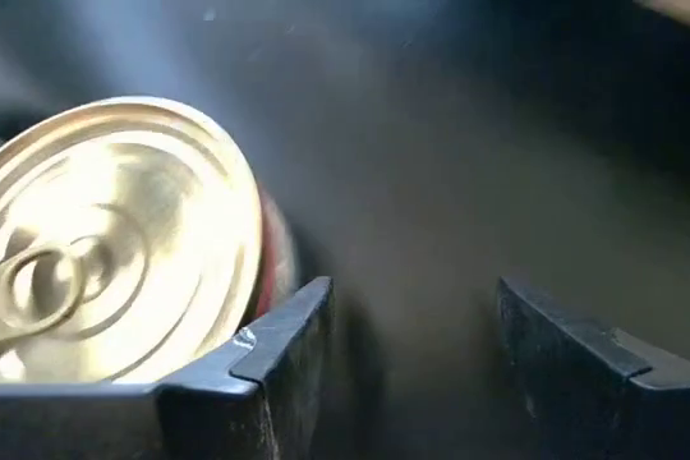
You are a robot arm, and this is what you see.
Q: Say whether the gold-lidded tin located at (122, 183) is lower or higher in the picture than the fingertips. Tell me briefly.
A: The gold-lidded tin located at (122, 183) is higher in the picture.
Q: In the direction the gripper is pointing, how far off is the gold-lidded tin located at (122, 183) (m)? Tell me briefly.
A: 0.010 meters.
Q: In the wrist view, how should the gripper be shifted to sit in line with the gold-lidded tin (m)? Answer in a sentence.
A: Move 0.079 meters left and 0.029 meters up to align with the gold-lidded tin.
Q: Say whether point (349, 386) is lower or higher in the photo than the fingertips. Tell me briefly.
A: Point (349, 386) is lower in the photo.
